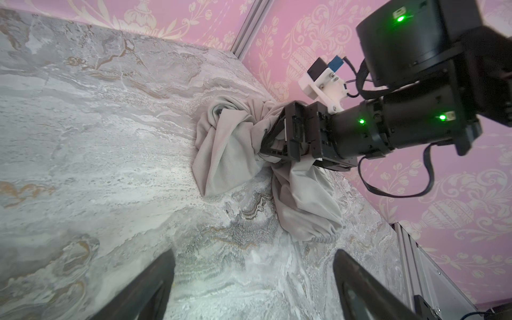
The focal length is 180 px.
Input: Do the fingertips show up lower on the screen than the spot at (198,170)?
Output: yep
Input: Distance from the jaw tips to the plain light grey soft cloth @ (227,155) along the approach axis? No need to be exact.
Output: 16 centimeters
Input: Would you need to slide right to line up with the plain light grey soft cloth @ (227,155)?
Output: nope
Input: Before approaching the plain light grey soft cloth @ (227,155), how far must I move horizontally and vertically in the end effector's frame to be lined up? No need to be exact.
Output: left by 3 centimeters and down by 2 centimeters
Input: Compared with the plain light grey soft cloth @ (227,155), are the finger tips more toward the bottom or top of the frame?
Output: bottom
